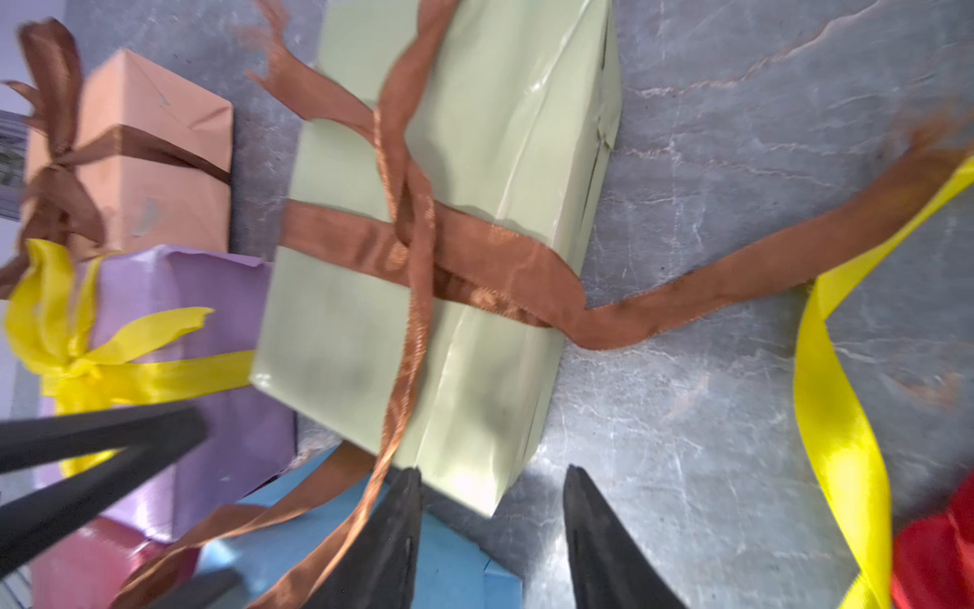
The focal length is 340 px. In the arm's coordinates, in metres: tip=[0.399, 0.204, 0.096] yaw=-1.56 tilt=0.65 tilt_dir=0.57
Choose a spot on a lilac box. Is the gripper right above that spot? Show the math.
Lilac box: pixel (211, 296)
Spot straight below the gripper: (515, 461)
Offset right in the picture ~ -0.177 m
Offset up in the picture ~ 0.055 m
Picture right, in the arm's axes = (cos(yaw), sin(yaw)) = (cos(-1.56), sin(-1.56)) = (0.011, -1.000)
Picture up, in the arm's axes = (-sin(yaw), cos(yaw)) = (1.000, 0.011)
Move = offset right * picture right + offset up * picture up = -0.177 * (0.011, -1.000) + 0.055 * (1.000, 0.011) = (0.053, 0.178) m
Target = tip + move = (0.399, 0.204) + (0.053, 0.178) = (0.452, 0.382) m
Length of the move = sqrt(0.053**2 + 0.178**2) = 0.186 m
Lined up (within 0.02 m)? 0.186 >= 0.02, so no
